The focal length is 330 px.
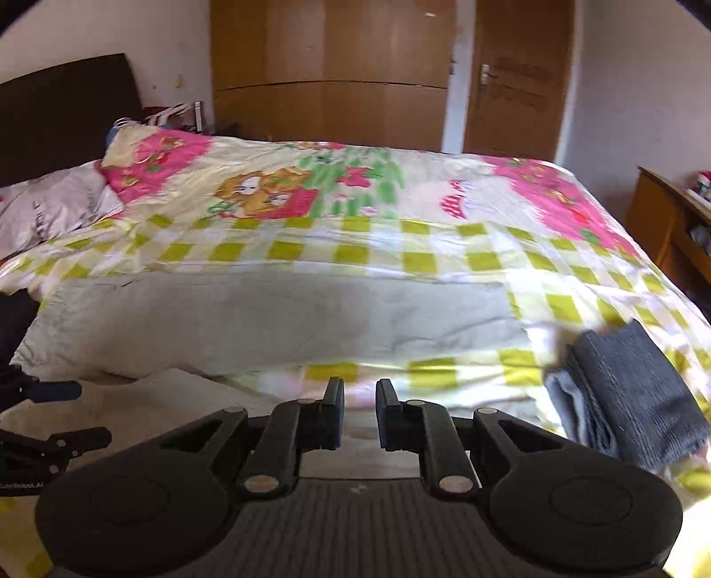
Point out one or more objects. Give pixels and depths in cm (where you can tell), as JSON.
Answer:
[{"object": "pants", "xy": [631, 396]}, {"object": "wooden wardrobe", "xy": [329, 71], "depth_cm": 180.7}, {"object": "door", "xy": [516, 85], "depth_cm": 210.3}, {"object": "bed", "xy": [356, 285], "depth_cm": 48.1}]

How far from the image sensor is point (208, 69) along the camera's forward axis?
1781 mm

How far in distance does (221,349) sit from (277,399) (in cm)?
10.2

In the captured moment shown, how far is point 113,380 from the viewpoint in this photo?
1.059 ft

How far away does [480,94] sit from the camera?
2.222 meters

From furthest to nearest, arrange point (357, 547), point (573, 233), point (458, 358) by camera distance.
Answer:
point (573, 233) → point (458, 358) → point (357, 547)

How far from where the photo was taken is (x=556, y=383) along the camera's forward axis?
33.4 centimetres

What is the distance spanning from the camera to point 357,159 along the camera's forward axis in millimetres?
1004

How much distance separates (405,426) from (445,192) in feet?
2.519

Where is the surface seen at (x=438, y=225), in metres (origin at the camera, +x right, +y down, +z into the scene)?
(0.162, -0.166, 0.638)

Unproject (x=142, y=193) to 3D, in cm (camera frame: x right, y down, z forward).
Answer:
(-62.6, -33.4, 77.3)

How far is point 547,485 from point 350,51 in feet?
7.814

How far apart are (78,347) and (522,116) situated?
10.395 ft

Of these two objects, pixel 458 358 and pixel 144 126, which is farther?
pixel 144 126

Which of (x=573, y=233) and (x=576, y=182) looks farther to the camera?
(x=576, y=182)

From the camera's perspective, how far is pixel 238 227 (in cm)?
62.5

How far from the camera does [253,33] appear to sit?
5.290ft

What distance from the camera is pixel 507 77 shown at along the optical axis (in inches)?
81.48
